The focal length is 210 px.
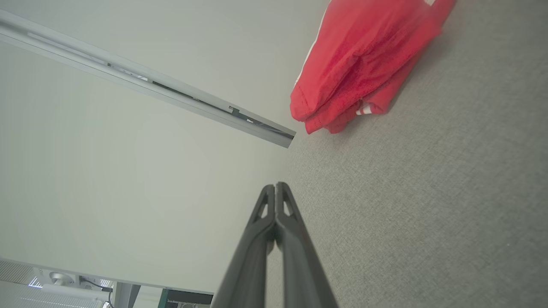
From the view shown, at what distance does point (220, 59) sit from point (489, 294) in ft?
2.275

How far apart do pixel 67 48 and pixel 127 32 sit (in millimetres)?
176

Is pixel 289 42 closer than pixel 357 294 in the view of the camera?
No

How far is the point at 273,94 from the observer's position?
68.0 centimetres

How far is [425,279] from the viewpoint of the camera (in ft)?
0.457

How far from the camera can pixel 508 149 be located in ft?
0.388

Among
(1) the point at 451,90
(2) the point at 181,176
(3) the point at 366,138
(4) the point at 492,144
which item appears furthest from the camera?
(2) the point at 181,176

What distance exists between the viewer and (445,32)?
18.1 centimetres

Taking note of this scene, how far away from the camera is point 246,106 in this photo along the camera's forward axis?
0.692m

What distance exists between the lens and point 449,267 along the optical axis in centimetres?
12.9

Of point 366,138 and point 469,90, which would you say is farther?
point 366,138

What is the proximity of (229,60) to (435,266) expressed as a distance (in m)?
0.660

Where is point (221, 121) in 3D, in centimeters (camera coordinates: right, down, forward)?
(-17.6, -16.6, 70.7)

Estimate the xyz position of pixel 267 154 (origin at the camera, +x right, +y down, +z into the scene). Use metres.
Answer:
(-0.026, -0.063, 0.784)

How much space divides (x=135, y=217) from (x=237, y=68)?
2.342ft

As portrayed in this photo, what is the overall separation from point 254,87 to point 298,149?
14.20 inches

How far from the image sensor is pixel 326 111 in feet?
0.757

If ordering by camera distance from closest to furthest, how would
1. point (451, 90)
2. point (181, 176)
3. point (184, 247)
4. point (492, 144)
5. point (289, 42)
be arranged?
1. point (492, 144)
2. point (451, 90)
3. point (289, 42)
4. point (181, 176)
5. point (184, 247)

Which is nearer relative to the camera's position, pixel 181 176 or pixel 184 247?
pixel 181 176

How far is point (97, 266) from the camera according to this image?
96.5cm

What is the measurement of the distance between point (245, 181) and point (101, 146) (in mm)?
502

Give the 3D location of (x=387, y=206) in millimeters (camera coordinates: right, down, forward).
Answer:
(96, 30, 179)

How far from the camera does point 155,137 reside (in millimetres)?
707
